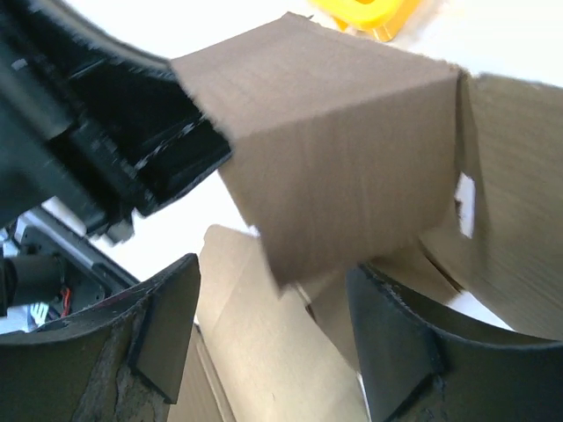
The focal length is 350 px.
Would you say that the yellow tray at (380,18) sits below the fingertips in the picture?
No.
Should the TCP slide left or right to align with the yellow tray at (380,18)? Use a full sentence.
Horizontally, the yellow tray is offset from the gripper to the right.
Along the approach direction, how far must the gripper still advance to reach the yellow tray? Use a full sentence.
Only counting the approach direction, the yellow tray is forward of the fingertip plane by 15.6 cm.
